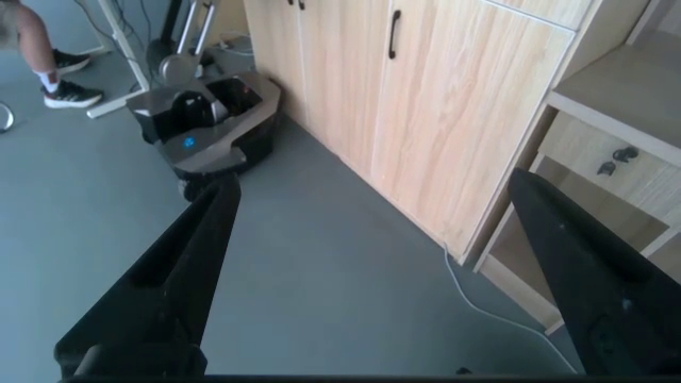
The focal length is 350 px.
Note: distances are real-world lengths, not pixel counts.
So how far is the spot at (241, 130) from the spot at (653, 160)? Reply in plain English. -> It comes to 112.7 cm.
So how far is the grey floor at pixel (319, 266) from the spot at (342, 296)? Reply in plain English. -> It comes to 12.5 cm.
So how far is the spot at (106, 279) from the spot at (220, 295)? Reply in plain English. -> It comes to 36.1 cm.
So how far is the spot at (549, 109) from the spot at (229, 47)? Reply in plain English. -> It comes to 171.2 cm.
